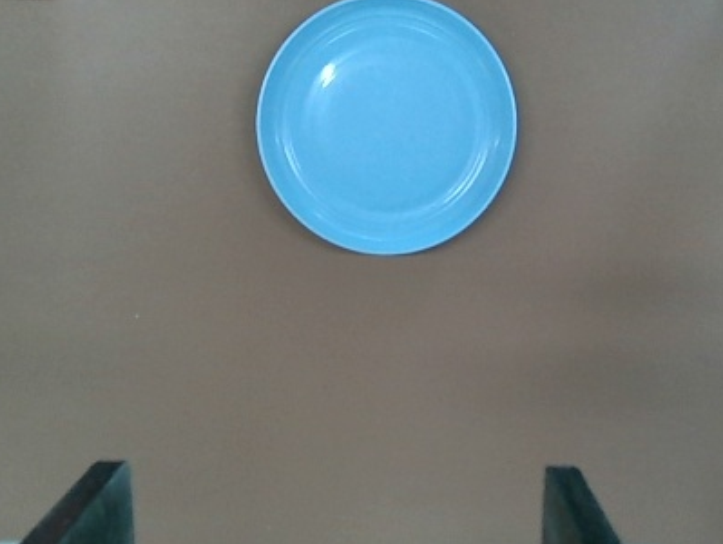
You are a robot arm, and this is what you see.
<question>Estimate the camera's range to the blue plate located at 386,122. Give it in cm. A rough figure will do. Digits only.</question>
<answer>55</answer>
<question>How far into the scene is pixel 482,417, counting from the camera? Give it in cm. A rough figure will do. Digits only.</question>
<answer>60</answer>
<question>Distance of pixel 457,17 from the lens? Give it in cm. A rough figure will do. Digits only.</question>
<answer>51</answer>
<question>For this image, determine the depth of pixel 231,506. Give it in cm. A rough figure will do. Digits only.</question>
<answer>63</answer>
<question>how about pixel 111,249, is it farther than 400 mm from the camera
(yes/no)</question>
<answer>Yes.</answer>
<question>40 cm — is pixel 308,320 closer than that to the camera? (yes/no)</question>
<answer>No.</answer>
